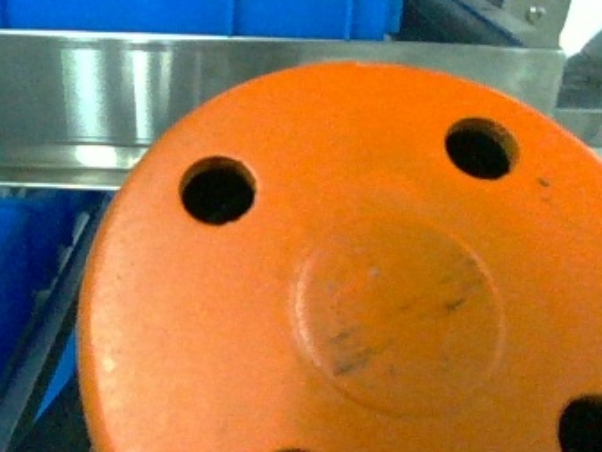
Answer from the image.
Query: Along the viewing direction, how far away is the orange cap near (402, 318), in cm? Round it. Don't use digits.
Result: Eight centimetres.
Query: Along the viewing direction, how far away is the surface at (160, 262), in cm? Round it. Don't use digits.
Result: Eight centimetres.
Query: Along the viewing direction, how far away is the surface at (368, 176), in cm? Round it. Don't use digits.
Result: Eight centimetres.
